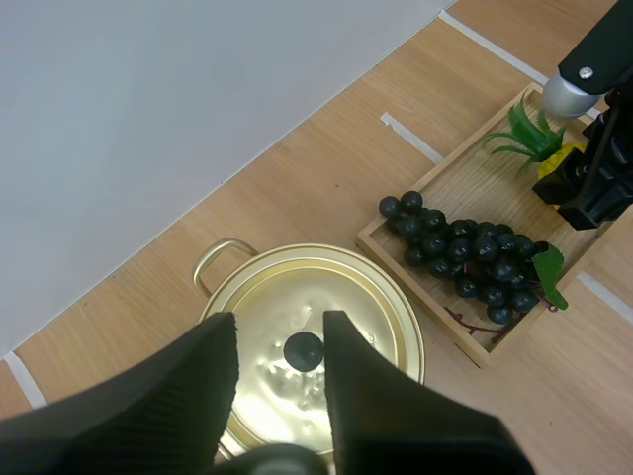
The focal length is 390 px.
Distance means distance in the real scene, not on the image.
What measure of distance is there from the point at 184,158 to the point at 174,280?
0.402 feet

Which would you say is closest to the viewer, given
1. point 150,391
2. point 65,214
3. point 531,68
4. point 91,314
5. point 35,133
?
point 150,391

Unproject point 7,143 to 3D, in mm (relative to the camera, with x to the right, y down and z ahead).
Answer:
(-194, -57, 233)

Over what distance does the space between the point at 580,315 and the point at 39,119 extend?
45.0 centimetres

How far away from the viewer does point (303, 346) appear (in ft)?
0.847

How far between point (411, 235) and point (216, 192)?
0.215 meters

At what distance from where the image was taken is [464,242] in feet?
1.064

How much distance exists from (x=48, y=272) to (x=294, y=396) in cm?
24.2

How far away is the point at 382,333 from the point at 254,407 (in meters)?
0.106

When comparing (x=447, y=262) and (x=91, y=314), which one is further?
(x=91, y=314)

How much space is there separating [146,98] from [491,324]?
0.338 m

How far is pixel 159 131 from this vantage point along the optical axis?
311mm

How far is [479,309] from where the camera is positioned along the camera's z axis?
1.139 feet

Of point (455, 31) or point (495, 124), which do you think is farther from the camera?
point (455, 31)

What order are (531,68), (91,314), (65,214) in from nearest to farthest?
(65,214), (91,314), (531,68)

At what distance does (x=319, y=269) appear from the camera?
309mm

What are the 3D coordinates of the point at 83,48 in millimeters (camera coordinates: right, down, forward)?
(-142, -111, 226)

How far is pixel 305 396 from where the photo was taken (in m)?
0.271

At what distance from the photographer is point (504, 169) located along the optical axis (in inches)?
15.55

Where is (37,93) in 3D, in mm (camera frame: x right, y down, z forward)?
(-169, -85, 225)

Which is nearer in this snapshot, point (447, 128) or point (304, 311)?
point (304, 311)

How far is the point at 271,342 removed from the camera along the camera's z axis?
0.934ft

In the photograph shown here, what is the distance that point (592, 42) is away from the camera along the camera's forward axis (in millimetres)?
199
